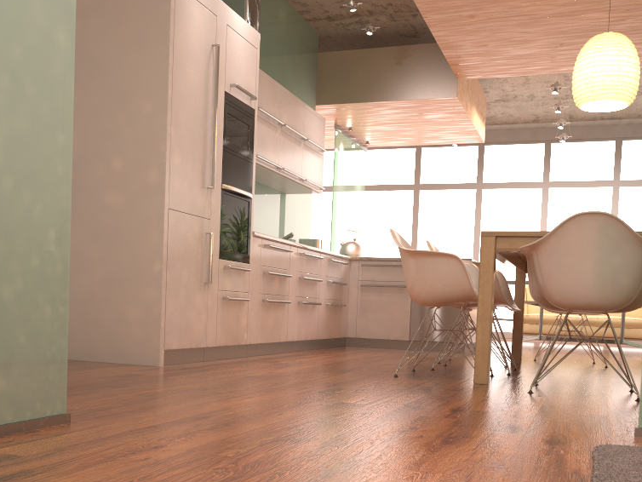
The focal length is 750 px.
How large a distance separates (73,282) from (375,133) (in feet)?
19.7

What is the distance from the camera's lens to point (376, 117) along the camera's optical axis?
29.8ft

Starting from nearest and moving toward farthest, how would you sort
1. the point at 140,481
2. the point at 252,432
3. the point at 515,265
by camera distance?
the point at 140,481 < the point at 252,432 < the point at 515,265

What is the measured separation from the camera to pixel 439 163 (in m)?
12.6

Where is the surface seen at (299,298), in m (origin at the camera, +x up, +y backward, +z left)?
(-0.48, -6.26, 0.18)

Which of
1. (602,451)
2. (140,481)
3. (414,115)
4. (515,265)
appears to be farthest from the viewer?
(414,115)

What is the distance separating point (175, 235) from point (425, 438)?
103 inches

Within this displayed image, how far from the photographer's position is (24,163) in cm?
203

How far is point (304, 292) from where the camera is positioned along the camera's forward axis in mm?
6370

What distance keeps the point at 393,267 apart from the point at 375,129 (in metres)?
2.73

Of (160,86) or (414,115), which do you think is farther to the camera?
(414,115)

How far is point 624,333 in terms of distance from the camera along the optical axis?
965cm

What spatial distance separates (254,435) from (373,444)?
339mm

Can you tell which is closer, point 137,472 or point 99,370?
point 137,472

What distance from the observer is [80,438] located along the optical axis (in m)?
1.92

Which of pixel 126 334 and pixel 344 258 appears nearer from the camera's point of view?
pixel 126 334

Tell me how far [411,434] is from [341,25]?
22.5 feet

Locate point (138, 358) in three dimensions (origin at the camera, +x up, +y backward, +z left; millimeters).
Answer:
(-671, -4270, 1054)

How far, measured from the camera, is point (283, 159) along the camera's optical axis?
678cm

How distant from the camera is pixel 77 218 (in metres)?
4.49

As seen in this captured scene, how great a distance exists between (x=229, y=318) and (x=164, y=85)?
1563mm

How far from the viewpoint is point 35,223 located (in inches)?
81.3

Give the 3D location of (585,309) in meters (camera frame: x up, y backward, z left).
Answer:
(-0.33, -3.63, -1.27)
